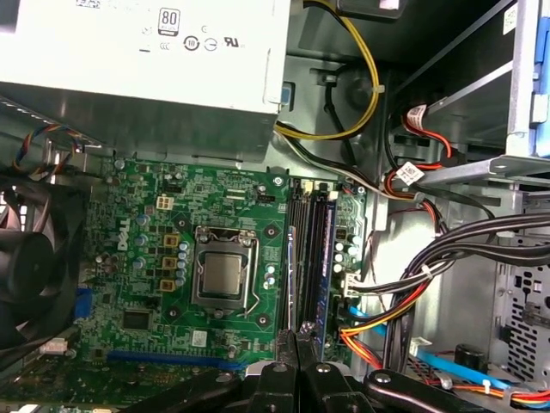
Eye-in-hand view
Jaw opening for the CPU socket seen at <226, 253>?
5.1 cm
